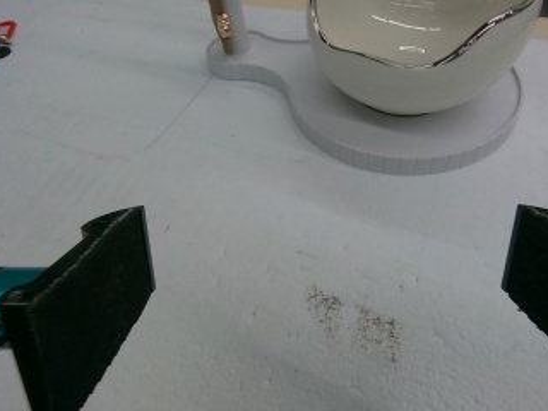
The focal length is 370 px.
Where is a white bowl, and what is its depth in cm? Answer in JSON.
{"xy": [411, 55], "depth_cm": 26.8}
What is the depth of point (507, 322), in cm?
18.0
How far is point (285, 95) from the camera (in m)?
0.29
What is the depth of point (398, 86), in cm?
20.7
